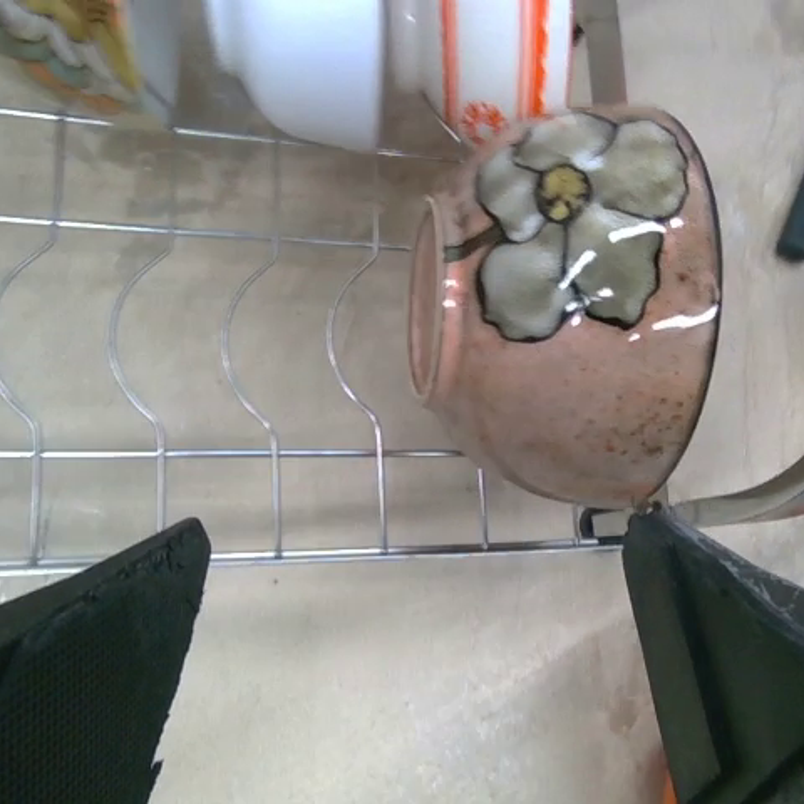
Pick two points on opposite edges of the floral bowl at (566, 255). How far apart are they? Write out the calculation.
Physical span ≈ 10.9 cm
Edges: (564, 113), (564, 499)
Apparent span = 499 - 113 = 386 px
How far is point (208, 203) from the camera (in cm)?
31.4
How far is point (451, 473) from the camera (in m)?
0.321
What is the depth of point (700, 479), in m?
0.355
